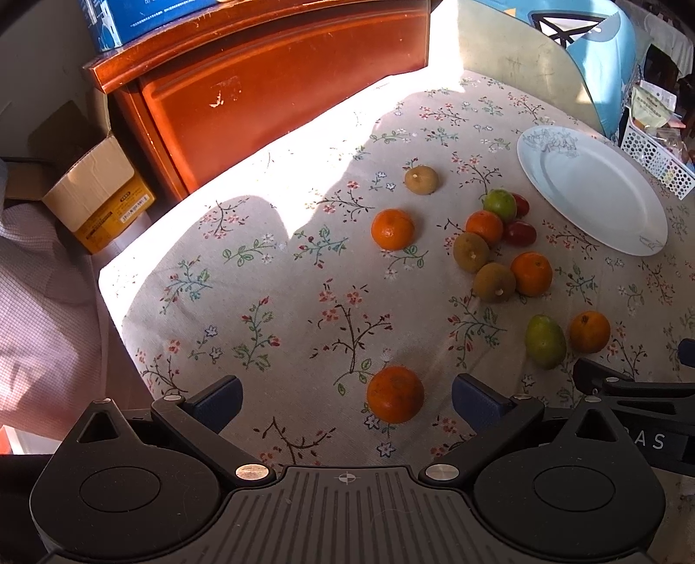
Which side of the image would the orange near (394, 390) move toward on its way to the green fruit near (546, 345), the left or the right?
1) left
2) right
2) right

Seen from the wrist camera, is moving the orange near (394, 390) toward the white plate near (587, 181) a move to the right or to the left?
1) right
2) left
1) right

Based on the image, is the orange near (394, 390) more than 10 mm across?
1) No
2) Yes
2) Yes

